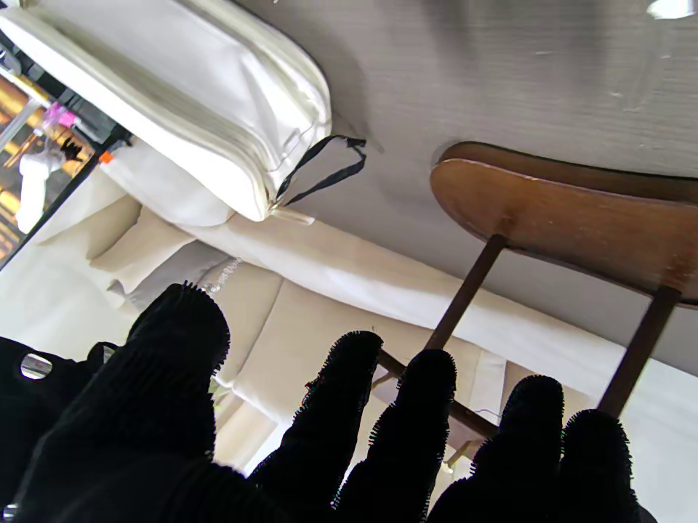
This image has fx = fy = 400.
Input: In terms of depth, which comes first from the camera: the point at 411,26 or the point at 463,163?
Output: The point at 411,26.
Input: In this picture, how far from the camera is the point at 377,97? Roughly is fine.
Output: 305mm.
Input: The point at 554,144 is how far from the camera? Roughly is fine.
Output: 234mm.
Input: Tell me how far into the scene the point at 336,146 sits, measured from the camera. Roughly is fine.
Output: 390mm.
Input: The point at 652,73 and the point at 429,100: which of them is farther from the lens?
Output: The point at 429,100.
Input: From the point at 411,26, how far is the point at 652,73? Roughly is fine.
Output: 120mm.
